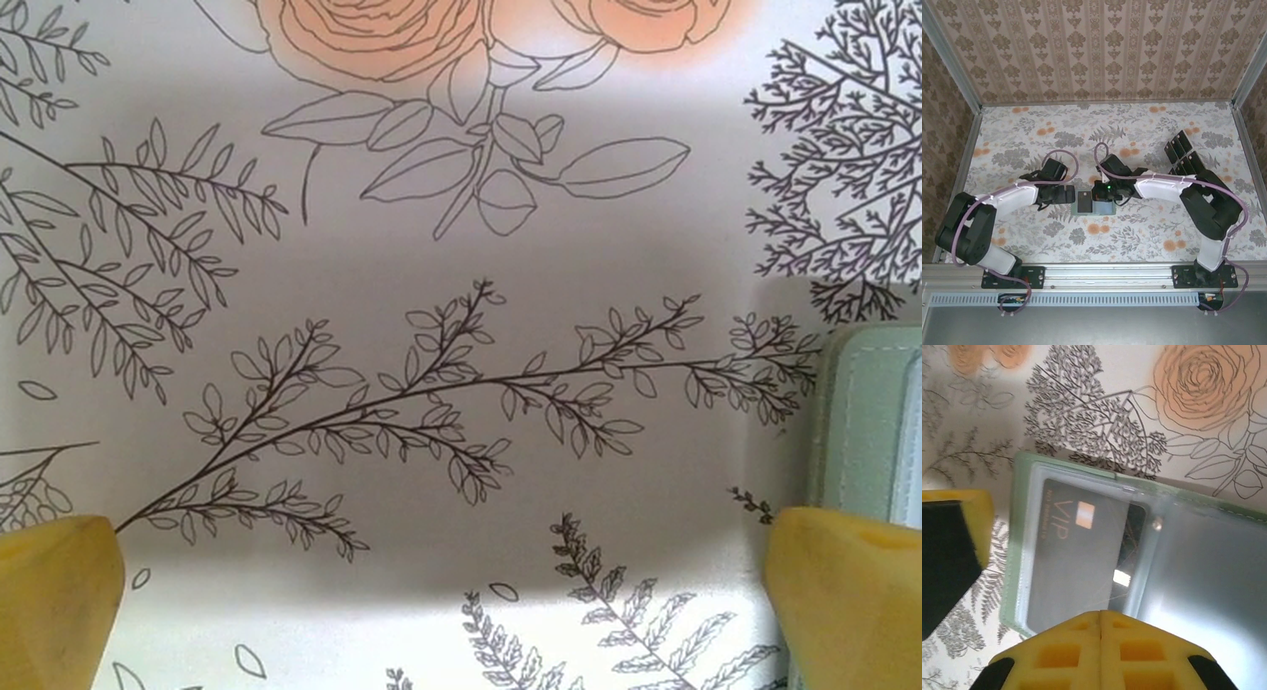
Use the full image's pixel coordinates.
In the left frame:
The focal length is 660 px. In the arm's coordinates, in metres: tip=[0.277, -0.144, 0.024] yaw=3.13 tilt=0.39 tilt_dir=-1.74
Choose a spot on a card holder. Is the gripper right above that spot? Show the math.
Card holder: pixel (899, 437)
Going straight down, the gripper lands at: (439, 512)
Offset right in the image ≈ 0.071 m
Offset up in the image ≈ 0.012 m
Image right, in the arm's axes = (cos(yaw), sin(yaw)) = (cos(3.13), sin(3.13)) = (-1.000, 0.012)
Image up, in the arm's axes = (-sin(yaw), cos(yaw)) = (-0.012, -1.000)
Move = offset right × image right + offset up × image up = 0.071 × (-1.000, 0.012) + 0.012 × (-0.012, -1.000) = (-0.071, -0.011) m
New position = tip + move = (0.277, -0.144) + (-0.071, -0.011) = (0.206, -0.155) m
Length of the move = √((-0.071)² + (-0.011)²) = 0.072 m
Lined up (within 0.02 m)? 0.072 ≥ 0.02, so no
